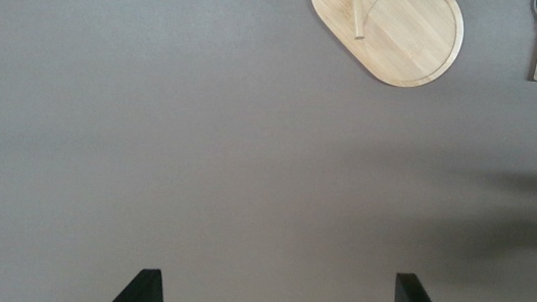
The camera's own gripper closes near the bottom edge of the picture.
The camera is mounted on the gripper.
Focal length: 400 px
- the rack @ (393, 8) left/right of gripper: right
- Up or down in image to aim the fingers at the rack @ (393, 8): up
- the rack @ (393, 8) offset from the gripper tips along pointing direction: 14 inches
